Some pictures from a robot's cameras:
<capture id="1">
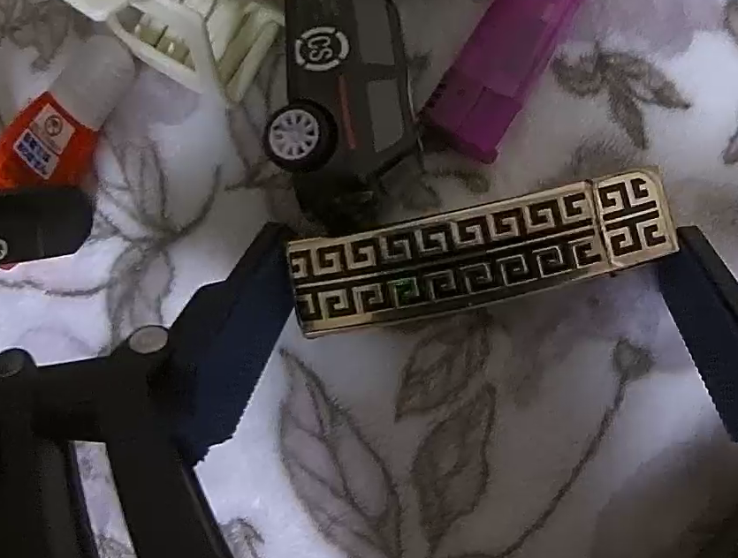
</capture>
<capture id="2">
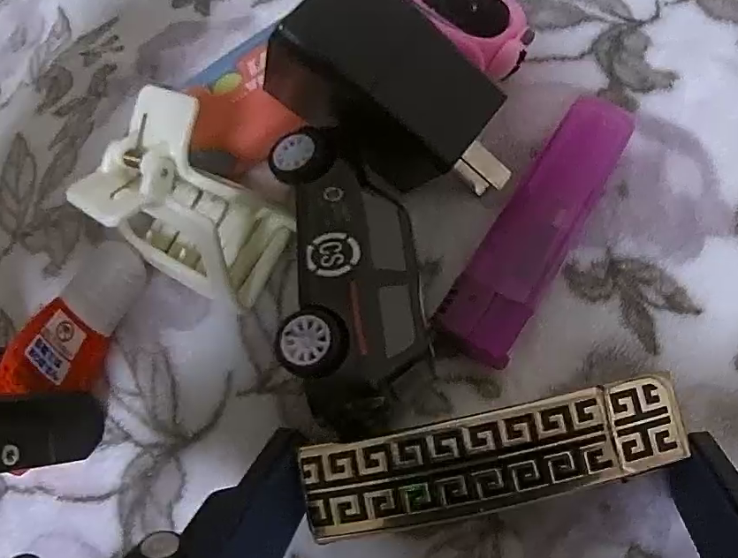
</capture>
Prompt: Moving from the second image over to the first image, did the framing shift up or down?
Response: down

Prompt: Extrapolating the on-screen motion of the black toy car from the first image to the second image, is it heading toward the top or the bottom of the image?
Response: the bottom

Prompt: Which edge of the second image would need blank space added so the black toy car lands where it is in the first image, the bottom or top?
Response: bottom

